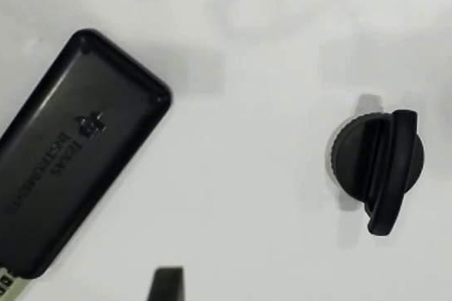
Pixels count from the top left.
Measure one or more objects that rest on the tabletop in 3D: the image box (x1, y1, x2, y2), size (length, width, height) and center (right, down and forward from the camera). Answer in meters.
black bottle cap: [330, 111, 424, 236], [0.069, 0.064, 0.071], [0.115, 0.010, 0.449] m

